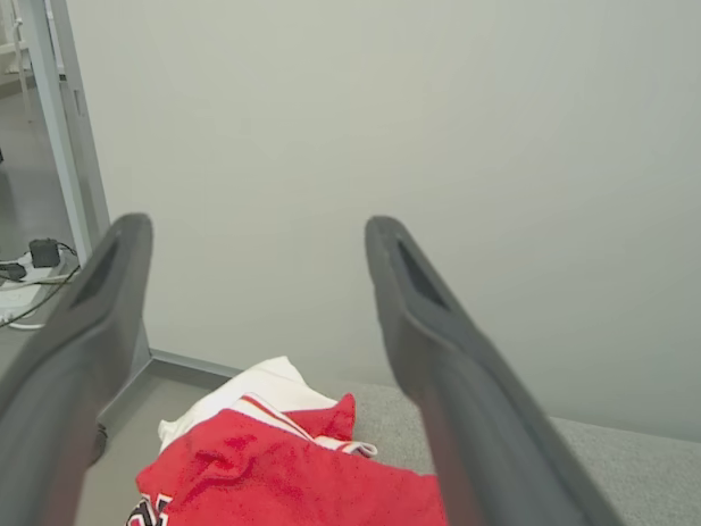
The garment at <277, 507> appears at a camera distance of 28.4 cm.
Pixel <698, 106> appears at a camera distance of 52.4 cm.
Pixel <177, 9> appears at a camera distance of 61.8 cm.
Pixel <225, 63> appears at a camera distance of 63.7 cm.
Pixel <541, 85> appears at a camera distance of 55.2 cm.
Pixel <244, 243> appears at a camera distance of 77.6 cm.
